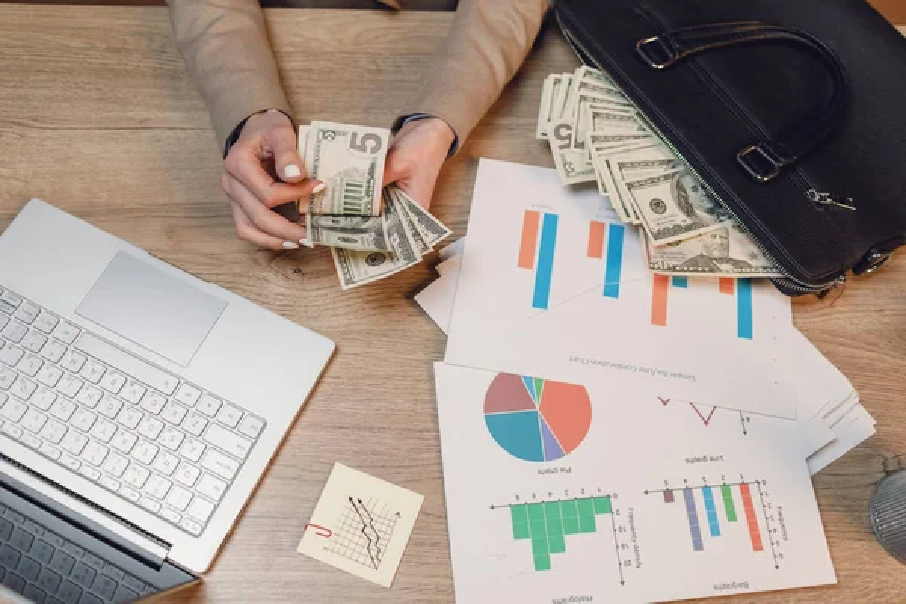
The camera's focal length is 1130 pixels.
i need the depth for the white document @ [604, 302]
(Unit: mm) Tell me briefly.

Depth: 930 millimetres.

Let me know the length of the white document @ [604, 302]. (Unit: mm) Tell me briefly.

Maybe 288 millimetres.

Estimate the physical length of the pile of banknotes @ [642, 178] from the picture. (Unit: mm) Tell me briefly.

About 255 millimetres.

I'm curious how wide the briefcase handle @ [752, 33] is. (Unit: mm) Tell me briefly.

Maybe 156 millimetres.

